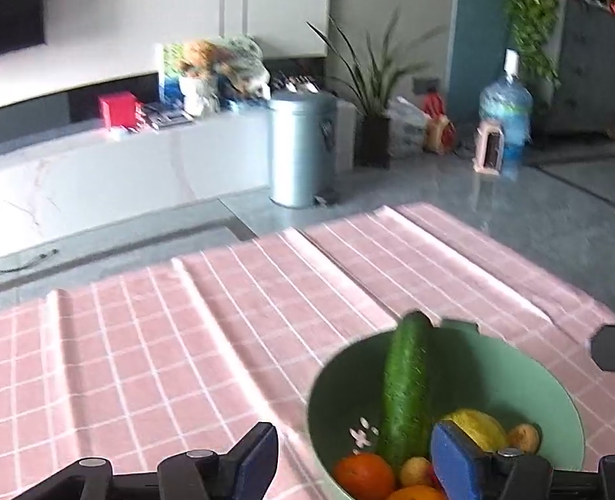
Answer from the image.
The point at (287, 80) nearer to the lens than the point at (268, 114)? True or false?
False
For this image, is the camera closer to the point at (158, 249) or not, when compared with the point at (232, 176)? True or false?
True
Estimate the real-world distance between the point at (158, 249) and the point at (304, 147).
0.61 m
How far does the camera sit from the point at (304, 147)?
1.71 m
